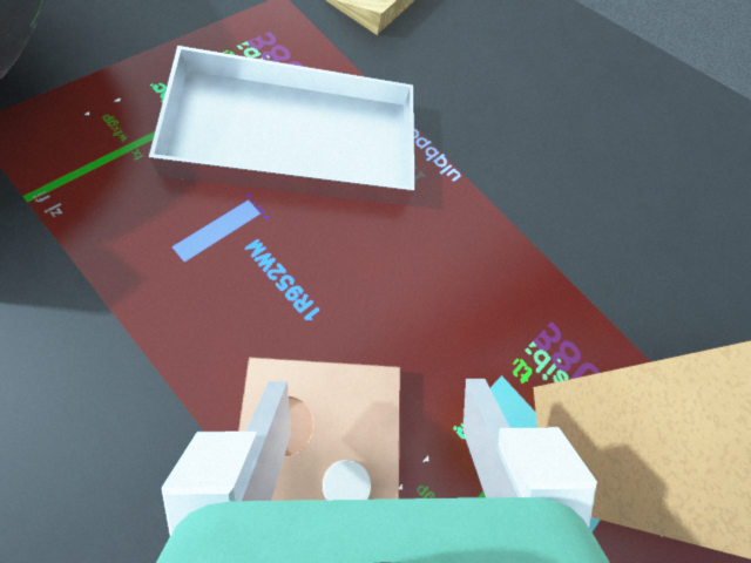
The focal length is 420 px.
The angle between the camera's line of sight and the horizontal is 67°.
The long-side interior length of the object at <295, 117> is 13.8 cm.
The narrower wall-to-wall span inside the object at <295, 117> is 7.4 cm.
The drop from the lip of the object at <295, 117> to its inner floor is 1.5 cm.
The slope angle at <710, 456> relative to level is 90°.
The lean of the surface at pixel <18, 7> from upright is 8°.
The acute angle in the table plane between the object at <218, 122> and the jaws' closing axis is 2°.
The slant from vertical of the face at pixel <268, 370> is 90°.
